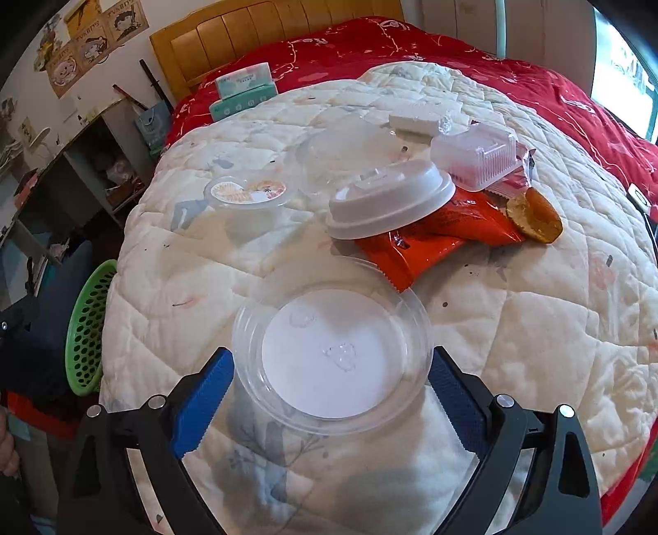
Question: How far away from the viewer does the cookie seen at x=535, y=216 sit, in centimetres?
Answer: 12.2 centimetres, roughly.

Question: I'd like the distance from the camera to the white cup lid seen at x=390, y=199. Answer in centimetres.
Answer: About 13.2 centimetres.

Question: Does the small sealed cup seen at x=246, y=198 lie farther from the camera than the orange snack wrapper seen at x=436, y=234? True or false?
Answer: True.

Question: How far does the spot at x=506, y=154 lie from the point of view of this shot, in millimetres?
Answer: Its depth is about 148 millimetres.

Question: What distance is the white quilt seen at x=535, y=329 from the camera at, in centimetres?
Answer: About 10.2 centimetres.

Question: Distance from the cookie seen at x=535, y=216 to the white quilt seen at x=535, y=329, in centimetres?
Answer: It's about 7.5 centimetres.

